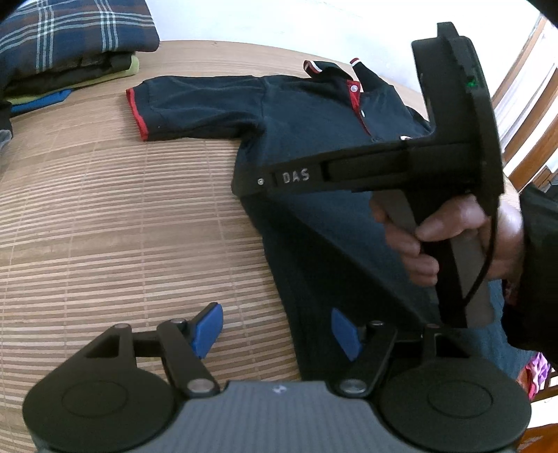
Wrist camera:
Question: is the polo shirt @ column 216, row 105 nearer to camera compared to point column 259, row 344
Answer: Nope.

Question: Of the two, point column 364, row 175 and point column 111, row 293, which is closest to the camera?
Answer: point column 364, row 175

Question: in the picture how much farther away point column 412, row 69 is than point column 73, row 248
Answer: Looks like 48.1 cm.

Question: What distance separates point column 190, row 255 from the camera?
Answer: 18.6 cm or so.

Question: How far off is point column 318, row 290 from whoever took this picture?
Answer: Estimated at 19.6 cm.

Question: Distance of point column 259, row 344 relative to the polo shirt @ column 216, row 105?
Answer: Somewhere around 28.2 cm.

